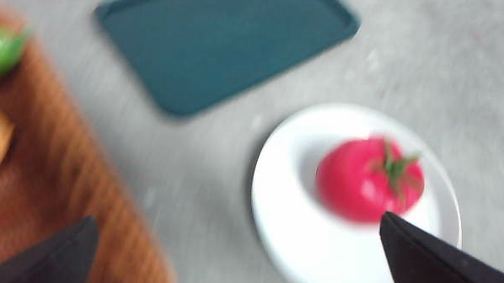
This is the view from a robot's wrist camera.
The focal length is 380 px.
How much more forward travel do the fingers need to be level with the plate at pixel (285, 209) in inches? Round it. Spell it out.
seven inches
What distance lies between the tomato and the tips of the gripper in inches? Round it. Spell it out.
seven inches
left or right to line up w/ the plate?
right
